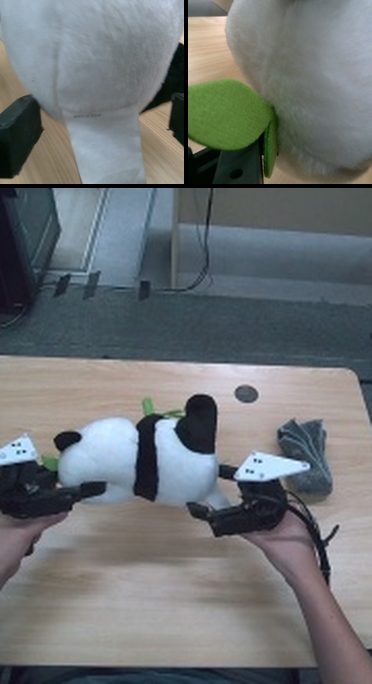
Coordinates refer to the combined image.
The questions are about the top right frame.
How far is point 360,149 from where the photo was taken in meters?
0.063

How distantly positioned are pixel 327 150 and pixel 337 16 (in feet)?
0.163

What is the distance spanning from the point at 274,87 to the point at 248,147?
0.026 metres

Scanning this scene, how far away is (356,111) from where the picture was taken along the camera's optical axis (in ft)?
0.184

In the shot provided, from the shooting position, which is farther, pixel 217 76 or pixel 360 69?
pixel 217 76

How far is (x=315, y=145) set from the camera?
0.216 ft

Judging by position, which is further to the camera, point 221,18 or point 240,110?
point 221,18

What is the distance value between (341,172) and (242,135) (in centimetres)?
4.7

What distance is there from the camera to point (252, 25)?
70 mm

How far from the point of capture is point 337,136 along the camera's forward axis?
0.061m

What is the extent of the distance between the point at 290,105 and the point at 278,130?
14 millimetres

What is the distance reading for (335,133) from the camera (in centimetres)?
6.1

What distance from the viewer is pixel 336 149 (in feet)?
0.210

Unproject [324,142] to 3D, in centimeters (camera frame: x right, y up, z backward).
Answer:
(1.7, -2.0, -6.4)

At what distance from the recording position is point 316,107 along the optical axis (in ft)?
0.195

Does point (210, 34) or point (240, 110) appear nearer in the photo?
point (240, 110)

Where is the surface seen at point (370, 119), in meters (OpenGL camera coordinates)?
(0.033, -0.010, -0.057)

